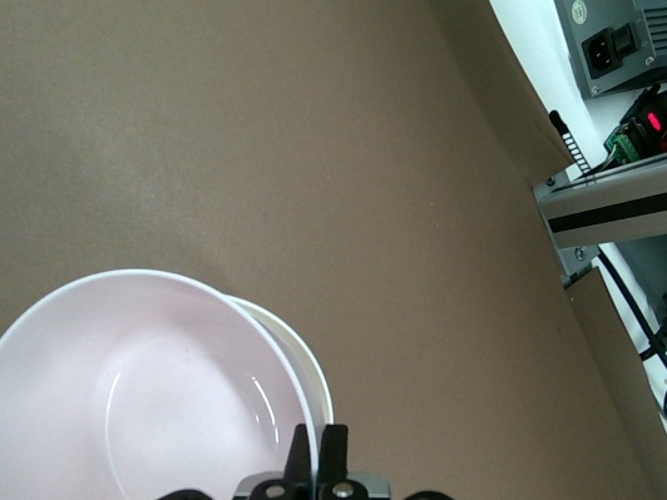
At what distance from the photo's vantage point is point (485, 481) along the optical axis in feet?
0.972

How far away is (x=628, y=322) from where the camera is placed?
36.5cm

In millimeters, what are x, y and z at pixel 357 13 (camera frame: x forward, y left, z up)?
(303, -15, 145)

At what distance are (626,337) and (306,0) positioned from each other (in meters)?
0.330

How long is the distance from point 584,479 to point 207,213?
311 millimetres

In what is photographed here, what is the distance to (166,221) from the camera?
0.797 feet

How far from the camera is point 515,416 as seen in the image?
312 mm

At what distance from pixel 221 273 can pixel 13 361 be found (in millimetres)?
116

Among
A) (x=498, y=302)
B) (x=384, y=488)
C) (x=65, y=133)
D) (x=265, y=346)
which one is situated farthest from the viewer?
(x=498, y=302)

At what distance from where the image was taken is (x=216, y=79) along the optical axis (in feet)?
0.860

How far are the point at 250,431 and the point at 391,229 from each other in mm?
157

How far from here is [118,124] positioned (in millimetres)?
240

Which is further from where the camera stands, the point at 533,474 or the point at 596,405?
the point at 596,405

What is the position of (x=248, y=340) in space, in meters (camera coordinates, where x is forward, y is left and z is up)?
(0.171, 0.030, -0.032)

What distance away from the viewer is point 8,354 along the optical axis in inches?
5.48

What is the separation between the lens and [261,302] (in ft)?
0.840

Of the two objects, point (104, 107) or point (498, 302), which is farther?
point (498, 302)

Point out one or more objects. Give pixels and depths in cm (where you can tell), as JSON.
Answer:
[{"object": "pink bowl", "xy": [123, 402], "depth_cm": 17.4}, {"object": "white bowl", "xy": [314, 382]}]
